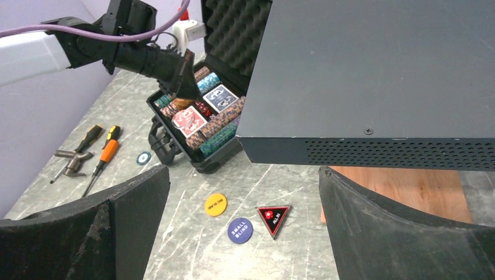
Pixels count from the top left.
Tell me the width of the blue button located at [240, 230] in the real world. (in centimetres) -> 4.9 centimetres
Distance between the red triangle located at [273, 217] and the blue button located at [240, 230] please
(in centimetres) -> 6.8 centimetres
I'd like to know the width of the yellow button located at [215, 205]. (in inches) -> 1.9 inches
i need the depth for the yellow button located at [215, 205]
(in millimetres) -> 519 millimetres
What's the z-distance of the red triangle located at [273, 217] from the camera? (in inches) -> 18.5 inches
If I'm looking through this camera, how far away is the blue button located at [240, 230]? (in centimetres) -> 47.5 centimetres
